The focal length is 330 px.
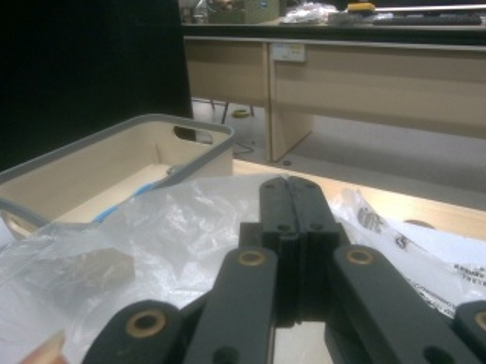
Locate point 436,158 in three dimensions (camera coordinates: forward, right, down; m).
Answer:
(1.958, 1.183, -0.144)

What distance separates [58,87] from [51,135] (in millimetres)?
142

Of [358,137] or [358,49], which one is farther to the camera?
[358,137]

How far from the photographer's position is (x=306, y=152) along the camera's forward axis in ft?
6.985

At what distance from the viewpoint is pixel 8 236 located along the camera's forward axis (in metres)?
0.440

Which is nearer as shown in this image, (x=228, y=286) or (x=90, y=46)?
(x=228, y=286)

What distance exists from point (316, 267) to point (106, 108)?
1.183 metres

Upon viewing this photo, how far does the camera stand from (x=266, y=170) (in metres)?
0.566

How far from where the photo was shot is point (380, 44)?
1299mm

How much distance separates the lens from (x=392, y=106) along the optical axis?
4.945 ft

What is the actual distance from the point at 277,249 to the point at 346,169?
194.0 centimetres

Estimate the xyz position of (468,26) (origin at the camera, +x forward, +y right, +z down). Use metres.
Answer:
(1.194, 0.847, -0.585)

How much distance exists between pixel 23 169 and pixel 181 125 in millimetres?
219

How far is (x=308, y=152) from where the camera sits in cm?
212.7

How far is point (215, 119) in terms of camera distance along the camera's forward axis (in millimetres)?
2734

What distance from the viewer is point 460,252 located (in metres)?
0.354

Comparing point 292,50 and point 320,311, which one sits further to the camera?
point 292,50
